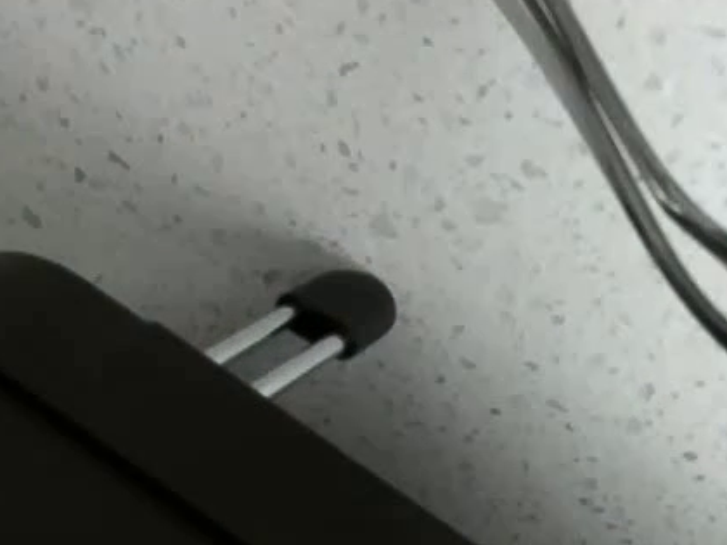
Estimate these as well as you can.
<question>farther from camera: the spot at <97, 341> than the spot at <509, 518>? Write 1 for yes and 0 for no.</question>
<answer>0</answer>
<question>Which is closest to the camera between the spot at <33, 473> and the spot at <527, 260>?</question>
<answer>the spot at <33, 473></answer>
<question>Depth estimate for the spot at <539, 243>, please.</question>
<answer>260 mm</answer>
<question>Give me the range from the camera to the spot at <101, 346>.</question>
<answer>231 mm</answer>
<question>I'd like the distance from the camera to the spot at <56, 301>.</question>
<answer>237 mm</answer>
